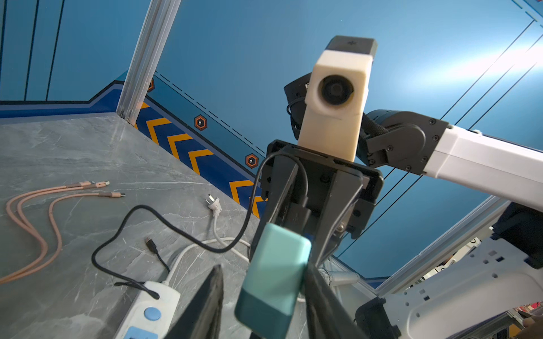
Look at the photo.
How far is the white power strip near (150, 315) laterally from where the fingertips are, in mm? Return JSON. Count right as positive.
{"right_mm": -143}
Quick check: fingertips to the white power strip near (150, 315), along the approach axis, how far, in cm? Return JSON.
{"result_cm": 6.9}
